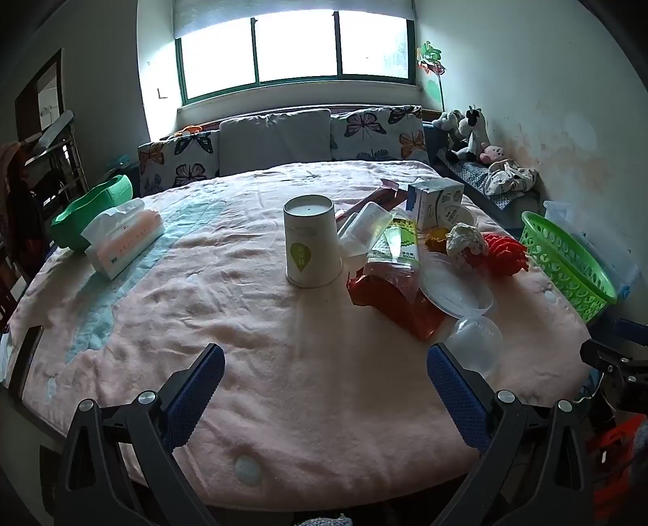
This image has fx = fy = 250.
Hey, how wide's the paper cup? Answer in a sentence.
=> It's about 2.1 inches across.
Which is closer to where the photo was taken from, the red wrapper near (x=419, y=318) or the green bowl near (x=116, y=196)? Answer in a sentence.
=> The red wrapper sits closer.
Which lies at a shorter distance from the camera: the tissue box near (x=435, y=200) or the paper cup? Answer in a sentence.
=> The paper cup is nearer the lens.
Sanity check: how long is the paper cup really? Answer in a sentence.
=> I'd put the paper cup at 4.0 inches.
